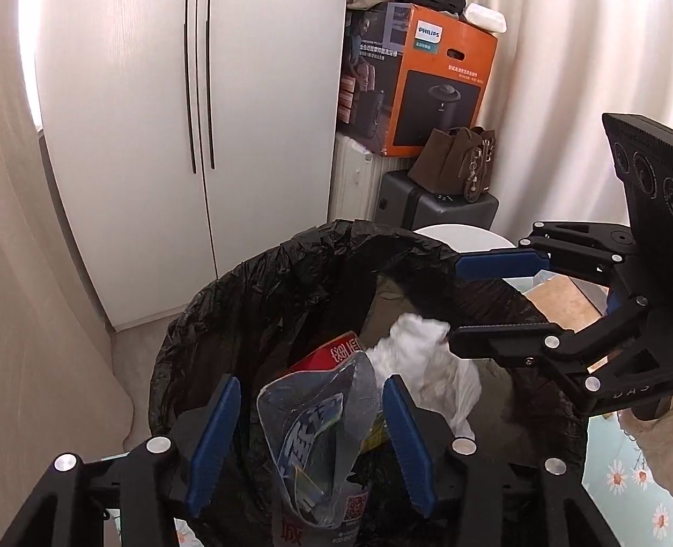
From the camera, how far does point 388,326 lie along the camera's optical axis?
281mm

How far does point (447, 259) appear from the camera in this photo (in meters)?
0.232

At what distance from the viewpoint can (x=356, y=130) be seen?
110.5cm

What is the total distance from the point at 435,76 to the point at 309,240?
0.965 meters

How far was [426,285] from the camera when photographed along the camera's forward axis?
250 mm

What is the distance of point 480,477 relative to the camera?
0.061 metres

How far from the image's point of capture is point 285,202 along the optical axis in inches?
49.42

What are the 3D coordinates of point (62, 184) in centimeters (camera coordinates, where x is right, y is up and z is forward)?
(-83.9, 30.2, 73.8)

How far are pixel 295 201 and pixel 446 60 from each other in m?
0.779

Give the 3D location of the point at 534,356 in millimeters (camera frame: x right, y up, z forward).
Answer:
(87, -34, 122)

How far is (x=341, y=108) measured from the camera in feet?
3.738

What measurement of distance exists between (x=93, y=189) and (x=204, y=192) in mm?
390

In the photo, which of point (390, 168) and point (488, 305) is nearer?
point (488, 305)

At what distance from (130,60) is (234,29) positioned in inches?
12.53

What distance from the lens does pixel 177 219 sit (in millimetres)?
1053

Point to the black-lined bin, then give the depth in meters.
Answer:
[214, 326], 0.182 meters

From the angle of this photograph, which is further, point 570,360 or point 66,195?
point 66,195
